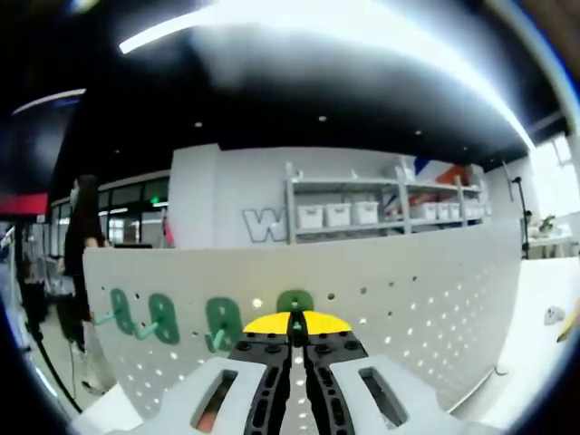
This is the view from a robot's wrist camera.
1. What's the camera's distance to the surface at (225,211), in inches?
Somewhere near 103.0 inches.
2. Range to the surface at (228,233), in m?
I'd say 2.586 meters.
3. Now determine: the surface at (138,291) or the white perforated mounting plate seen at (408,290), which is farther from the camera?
The white perforated mounting plate seen at (408,290) is more distant.
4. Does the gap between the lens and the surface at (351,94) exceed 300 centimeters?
no
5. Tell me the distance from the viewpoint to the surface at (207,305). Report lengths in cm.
The surface at (207,305) sits about 11.7 centimeters away.
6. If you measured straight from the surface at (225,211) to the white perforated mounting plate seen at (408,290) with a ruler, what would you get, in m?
The distance is about 2.704 meters.
